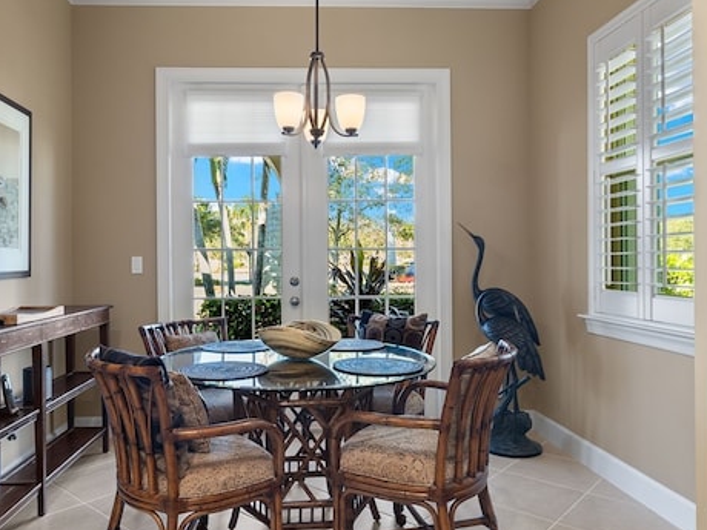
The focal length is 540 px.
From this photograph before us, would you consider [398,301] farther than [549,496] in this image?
Yes

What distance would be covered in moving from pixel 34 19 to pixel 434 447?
3278 millimetres

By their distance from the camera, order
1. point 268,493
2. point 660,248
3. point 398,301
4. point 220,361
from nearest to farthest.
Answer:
point 268,493 < point 220,361 < point 660,248 < point 398,301

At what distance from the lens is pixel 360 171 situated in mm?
4030

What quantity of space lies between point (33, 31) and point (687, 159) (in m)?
3.59

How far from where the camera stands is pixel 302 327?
2.58 m

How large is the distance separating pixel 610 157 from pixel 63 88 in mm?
3467

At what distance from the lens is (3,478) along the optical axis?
8.70 ft

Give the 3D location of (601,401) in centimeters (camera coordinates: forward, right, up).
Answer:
(325, 140, -78)

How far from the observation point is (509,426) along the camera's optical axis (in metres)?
3.57

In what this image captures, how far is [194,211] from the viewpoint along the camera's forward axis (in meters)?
3.87

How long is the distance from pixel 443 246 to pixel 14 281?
9.14 feet

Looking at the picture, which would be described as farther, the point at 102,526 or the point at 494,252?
the point at 494,252

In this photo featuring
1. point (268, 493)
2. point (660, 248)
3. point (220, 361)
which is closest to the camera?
point (268, 493)

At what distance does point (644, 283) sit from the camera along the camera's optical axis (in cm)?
290

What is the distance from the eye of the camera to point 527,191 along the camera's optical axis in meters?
4.08

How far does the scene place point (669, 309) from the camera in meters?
2.73

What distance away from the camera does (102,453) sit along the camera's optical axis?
3.31 meters

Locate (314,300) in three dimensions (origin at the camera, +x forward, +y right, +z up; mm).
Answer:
(3954, -293, -258)

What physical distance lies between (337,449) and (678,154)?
80.9 inches

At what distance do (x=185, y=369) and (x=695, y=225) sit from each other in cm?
184

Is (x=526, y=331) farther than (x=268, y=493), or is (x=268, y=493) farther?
(x=526, y=331)

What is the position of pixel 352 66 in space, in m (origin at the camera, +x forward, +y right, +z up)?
(3.91, -0.01, 1.43)
